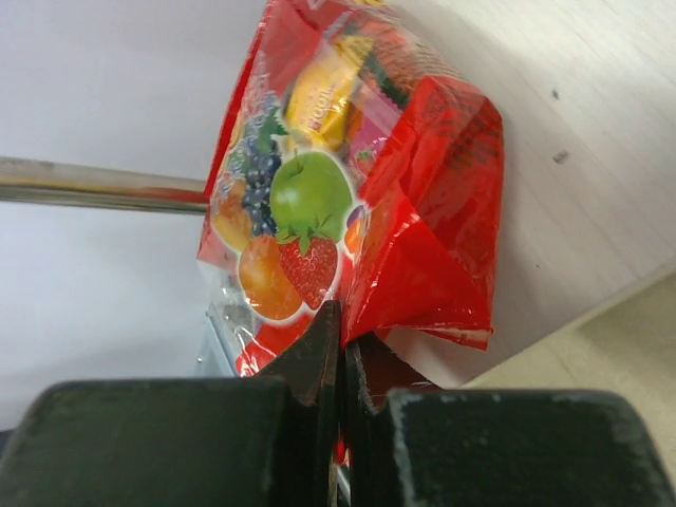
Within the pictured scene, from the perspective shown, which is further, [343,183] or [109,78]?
[109,78]

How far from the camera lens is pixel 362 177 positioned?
131 millimetres

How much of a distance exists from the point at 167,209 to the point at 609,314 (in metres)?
0.253

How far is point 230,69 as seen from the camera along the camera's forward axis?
1.269ft

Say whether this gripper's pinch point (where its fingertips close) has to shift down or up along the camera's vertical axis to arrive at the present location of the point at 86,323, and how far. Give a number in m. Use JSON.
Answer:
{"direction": "down", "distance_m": 0.055}

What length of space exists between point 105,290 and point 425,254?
461 millimetres

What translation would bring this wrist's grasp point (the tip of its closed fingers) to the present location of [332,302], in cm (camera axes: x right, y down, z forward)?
(-0.3, -0.4, -1.2)

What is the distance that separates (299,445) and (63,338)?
0.529 m

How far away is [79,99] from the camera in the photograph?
1.138 ft

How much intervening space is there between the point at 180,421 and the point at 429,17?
0.185 meters

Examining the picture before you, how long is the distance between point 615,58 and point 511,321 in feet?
0.278

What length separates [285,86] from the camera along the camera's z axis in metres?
0.162

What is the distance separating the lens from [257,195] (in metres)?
0.171

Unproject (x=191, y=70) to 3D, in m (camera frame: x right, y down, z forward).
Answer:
(-0.140, -0.171, 0.372)

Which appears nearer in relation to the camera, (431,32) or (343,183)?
(343,183)

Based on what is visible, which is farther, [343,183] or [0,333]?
[0,333]

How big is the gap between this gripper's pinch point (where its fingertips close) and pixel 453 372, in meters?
0.052

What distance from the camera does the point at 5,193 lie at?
214 mm

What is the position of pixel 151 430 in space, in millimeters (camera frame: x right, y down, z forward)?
(-15, 13, 32)

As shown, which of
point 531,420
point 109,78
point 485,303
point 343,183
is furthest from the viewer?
point 109,78

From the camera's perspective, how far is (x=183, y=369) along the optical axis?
584 millimetres

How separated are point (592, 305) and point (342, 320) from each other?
7.4 centimetres

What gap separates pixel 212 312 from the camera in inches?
20.88

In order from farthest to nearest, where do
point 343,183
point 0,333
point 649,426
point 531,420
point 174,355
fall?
1. point 174,355
2. point 0,333
3. point 649,426
4. point 343,183
5. point 531,420

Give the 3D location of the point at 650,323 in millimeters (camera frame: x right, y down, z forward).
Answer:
(121, 25, 164)

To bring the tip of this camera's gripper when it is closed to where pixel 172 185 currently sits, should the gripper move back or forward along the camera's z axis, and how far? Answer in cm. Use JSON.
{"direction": "forward", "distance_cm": 11.7}

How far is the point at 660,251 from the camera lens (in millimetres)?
109
